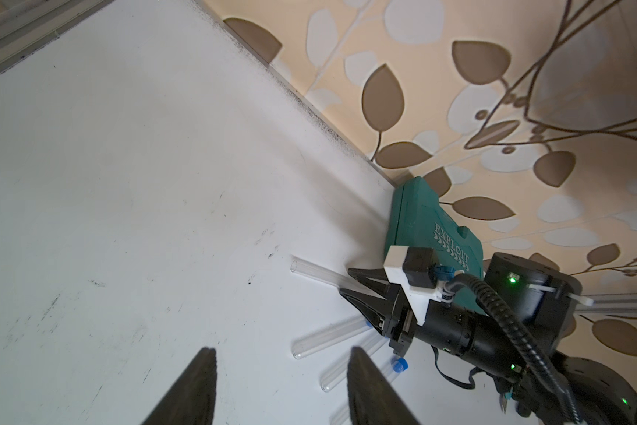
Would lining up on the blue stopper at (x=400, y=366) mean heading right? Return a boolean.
true
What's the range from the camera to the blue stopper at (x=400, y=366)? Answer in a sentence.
From where the picture was taken, the blue stopper at (x=400, y=366) is about 37.9 cm away.
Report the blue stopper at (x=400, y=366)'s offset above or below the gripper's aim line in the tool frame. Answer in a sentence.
Viewed through the wrist-mounted camera, the blue stopper at (x=400, y=366) is displaced vertically from the gripper's boresight by 27.0 cm down.
